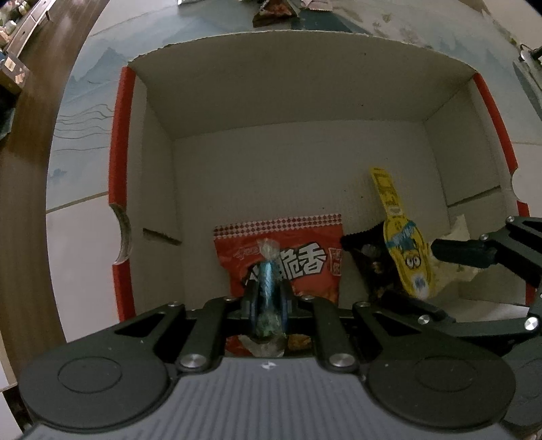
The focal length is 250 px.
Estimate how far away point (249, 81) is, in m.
0.159
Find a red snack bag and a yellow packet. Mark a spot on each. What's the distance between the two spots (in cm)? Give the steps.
Red snack bag: pixel (311, 253), depth: about 18.3 cm
Yellow packet: pixel (407, 248), depth: about 17.2 cm
Offset in the image plane: about 7.4 cm
Depth offset = 18.3 - 17.2 = 1.1 cm
Total distance = sqrt(offset in the image plane^2 + depth offset^2) = sqrt(7.4^2 + 1.1^2) = 7.5 cm
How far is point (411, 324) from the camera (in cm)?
7.2
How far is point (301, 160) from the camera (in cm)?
21.7
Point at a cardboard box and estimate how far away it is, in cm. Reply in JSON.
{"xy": [271, 124], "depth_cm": 21.9}
